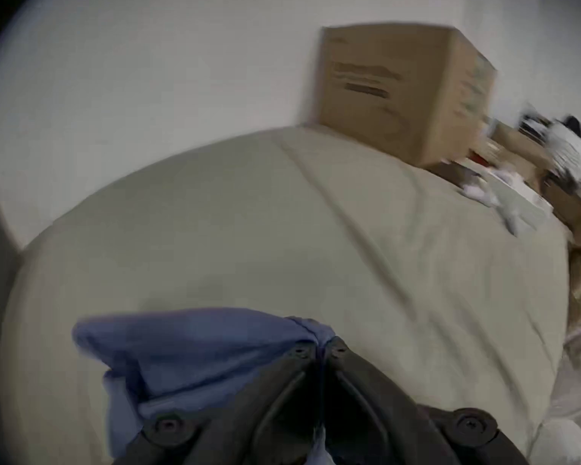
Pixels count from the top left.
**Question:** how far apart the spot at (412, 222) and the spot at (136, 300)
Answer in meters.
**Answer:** about 0.51 m

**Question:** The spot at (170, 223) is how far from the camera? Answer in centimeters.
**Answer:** about 41 cm

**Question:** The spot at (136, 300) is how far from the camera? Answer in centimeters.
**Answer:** about 27 cm

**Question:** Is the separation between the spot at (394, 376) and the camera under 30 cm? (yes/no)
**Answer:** yes

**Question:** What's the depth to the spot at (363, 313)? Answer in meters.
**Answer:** about 0.25 m

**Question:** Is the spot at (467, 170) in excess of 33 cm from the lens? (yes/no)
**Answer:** yes

